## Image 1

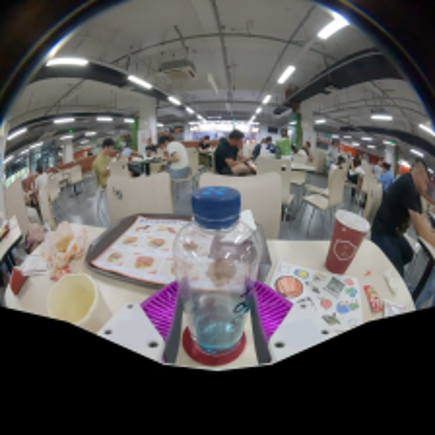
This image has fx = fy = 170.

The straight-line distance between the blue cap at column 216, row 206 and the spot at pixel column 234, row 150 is 99.6 inches.
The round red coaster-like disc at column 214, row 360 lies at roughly 6.2 inches from the camera.
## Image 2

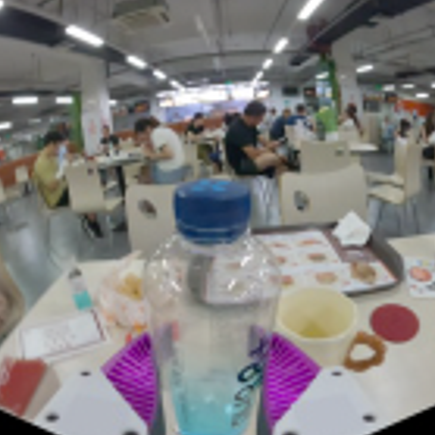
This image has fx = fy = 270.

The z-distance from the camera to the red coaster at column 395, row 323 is 13.1 inches.
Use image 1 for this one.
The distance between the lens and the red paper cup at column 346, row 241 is 10.0 inches.
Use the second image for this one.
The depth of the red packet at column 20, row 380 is 9.5 inches.
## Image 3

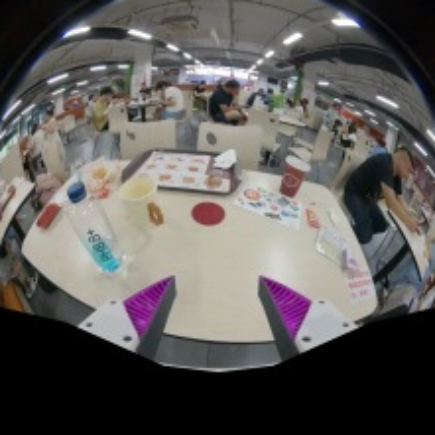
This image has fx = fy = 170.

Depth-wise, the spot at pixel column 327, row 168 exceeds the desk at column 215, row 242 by 95.4 inches.
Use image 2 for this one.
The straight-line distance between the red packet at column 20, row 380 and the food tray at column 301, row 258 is 21.8 inches.
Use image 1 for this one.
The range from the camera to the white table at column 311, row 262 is 13.3 inches.
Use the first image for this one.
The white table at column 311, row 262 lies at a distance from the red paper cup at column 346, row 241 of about 4.2 inches.
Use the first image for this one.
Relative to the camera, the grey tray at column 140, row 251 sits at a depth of 14.4 inches.
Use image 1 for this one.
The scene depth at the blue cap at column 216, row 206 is 3.4 inches.
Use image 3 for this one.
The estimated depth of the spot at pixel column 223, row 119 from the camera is 91.0 inches.
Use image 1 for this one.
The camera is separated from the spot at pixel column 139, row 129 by 242.1 inches.
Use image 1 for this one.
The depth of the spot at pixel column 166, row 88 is 172.5 inches.
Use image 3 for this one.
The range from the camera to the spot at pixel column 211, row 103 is 88.2 inches.
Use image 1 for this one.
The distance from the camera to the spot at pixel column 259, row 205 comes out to 26.0 inches.
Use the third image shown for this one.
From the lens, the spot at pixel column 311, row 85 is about 166.7 inches away.
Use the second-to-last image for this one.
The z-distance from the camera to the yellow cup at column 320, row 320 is 11.6 inches.
